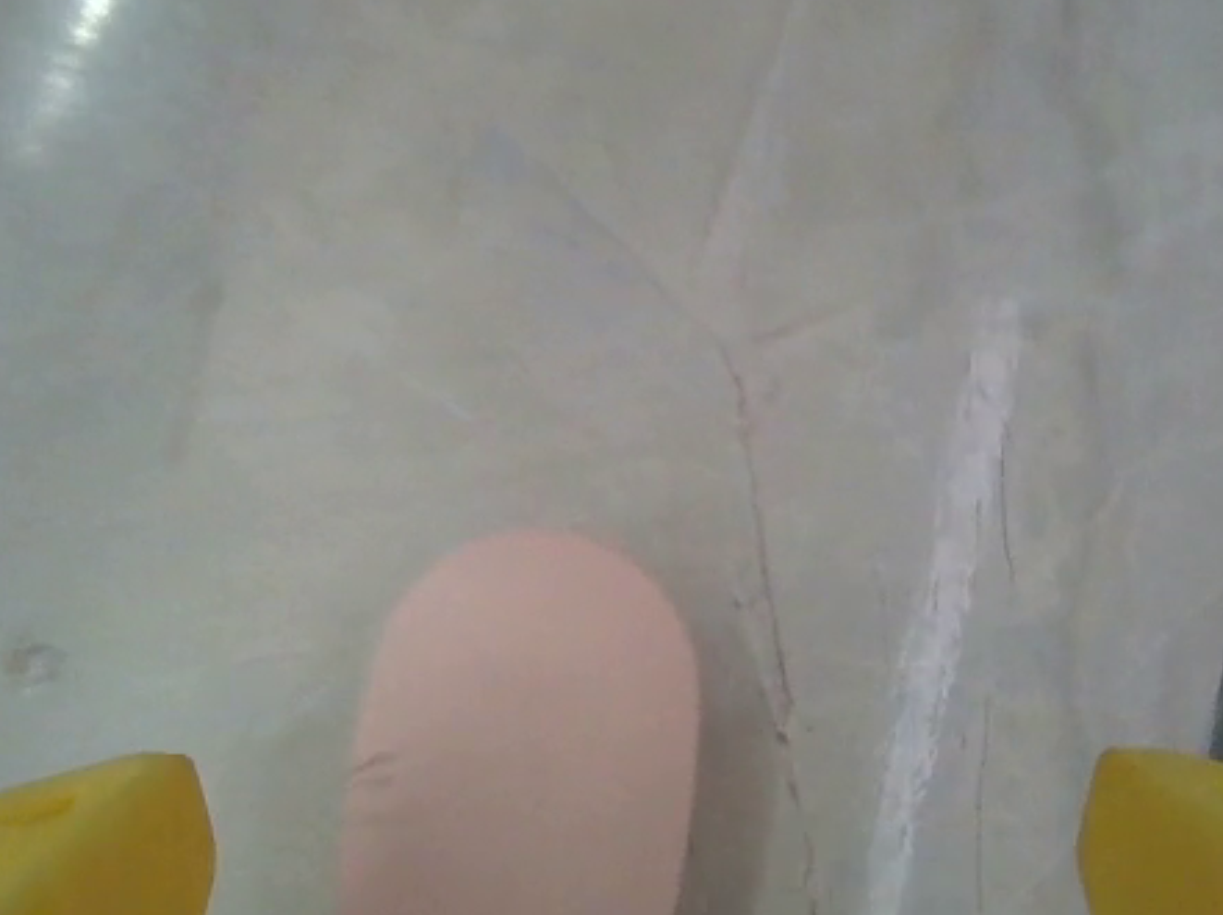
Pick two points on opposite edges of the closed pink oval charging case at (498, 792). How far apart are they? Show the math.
Physical size ≈ 3.9 cm
Endpoints: (352, 772), (692, 820)
Apparent size = sqrt((692 - 352)^2 + (820 - 772)^2) = 343 px
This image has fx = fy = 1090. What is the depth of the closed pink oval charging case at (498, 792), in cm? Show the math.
Distance from the camera = focal length * physical size / apparent size = 1090 * 3.9 / 343 = 12.4 cm
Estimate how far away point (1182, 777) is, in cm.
8.2
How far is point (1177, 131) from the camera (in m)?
0.184
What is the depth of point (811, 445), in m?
0.163
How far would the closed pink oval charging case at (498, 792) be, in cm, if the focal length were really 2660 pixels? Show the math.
Distance from the camera = focal length * physical size / apparent size = 2660 * 3.9 / 343 = 30.2 cm
